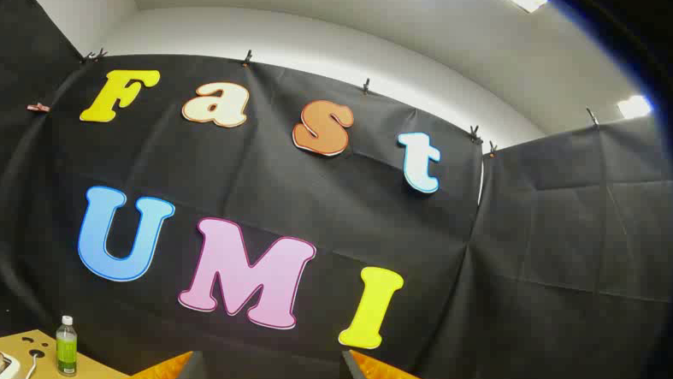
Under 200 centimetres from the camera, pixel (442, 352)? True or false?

True.

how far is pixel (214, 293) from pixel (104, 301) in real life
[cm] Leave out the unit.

37.2

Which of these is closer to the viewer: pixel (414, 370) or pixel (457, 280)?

pixel (414, 370)

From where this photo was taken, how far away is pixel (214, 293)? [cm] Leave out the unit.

68.7

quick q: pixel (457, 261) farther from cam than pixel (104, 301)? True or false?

True.

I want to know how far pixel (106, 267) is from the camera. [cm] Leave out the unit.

61.0

